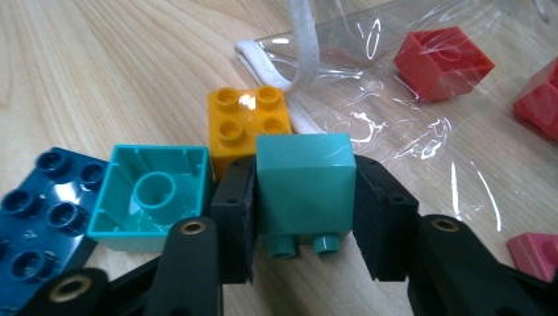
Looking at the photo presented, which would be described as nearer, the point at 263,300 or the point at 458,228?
the point at 458,228

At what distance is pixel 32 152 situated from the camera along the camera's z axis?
118 mm

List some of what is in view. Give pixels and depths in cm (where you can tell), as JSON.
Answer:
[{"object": "teal plastic building brick", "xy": [303, 188], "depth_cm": 8.2}, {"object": "clear plastic pouch", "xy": [395, 99]}]

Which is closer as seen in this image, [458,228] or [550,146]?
[458,228]

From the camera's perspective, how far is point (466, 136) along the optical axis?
0.142 metres

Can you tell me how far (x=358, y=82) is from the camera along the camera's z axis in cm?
15.3

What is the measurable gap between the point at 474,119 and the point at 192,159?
143mm

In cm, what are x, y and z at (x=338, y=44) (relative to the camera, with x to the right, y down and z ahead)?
(3.4, -6.4, 16.0)

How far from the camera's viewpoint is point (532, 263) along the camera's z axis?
0.105 m

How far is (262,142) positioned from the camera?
85 millimetres

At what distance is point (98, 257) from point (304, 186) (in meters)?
0.078

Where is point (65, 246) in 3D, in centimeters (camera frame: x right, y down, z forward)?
(-6.9, 2.8, 9.1)

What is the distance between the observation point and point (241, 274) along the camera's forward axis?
7.0 centimetres

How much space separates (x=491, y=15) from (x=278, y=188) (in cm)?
22.3

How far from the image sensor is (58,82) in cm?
13.8

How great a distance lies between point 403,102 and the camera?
15.0 cm

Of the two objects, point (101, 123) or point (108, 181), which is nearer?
point (108, 181)

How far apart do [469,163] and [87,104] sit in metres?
0.181
